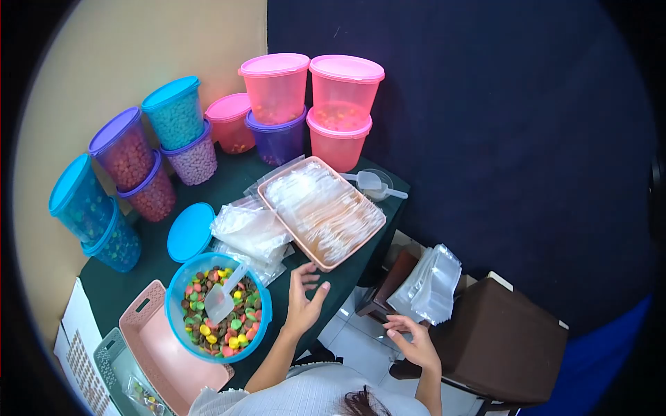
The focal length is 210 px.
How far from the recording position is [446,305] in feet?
2.061

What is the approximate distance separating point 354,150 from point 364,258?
0.368 meters

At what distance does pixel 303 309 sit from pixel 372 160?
64.6 centimetres

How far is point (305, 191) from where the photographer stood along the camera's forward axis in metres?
0.597

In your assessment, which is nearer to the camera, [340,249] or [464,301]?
[340,249]

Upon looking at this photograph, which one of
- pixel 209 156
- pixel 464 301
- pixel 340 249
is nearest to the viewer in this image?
pixel 340 249

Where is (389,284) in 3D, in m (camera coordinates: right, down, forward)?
(0.224, 0.364, 0.866)

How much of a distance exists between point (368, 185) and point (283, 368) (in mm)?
555

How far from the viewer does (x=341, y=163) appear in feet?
2.474

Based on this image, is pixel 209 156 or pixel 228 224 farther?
pixel 209 156

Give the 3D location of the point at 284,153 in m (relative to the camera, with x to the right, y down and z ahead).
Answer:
(-0.195, -0.172, 0.740)

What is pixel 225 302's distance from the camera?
0.323m

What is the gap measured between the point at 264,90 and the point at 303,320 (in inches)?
24.95

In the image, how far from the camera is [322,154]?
73.0 centimetres

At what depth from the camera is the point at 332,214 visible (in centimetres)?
53.2

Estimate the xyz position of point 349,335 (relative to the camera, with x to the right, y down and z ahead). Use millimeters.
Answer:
(63, 758, 1029)

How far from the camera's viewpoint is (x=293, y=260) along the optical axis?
0.551 m

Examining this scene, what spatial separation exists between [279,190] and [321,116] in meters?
0.264

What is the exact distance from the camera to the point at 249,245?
47.9cm

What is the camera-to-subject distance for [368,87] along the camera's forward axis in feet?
1.658

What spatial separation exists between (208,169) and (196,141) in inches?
5.12

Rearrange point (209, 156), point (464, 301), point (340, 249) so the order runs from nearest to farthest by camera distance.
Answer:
point (340, 249) → point (209, 156) → point (464, 301)
